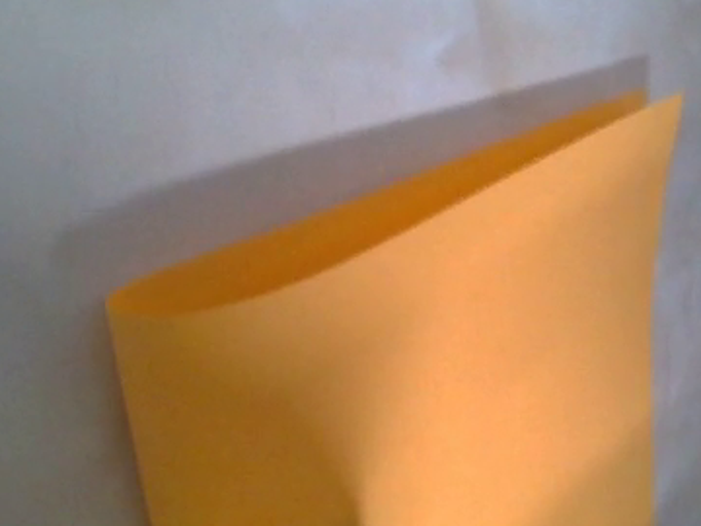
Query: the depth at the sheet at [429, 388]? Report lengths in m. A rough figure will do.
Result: Around 0.10 m
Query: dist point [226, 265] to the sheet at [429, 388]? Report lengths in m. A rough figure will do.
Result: Around 0.04 m
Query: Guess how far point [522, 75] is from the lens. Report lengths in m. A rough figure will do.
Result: Around 0.10 m
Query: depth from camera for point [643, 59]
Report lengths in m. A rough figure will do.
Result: Around 0.12 m
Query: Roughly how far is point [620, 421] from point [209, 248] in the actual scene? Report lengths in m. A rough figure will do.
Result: Around 0.09 m
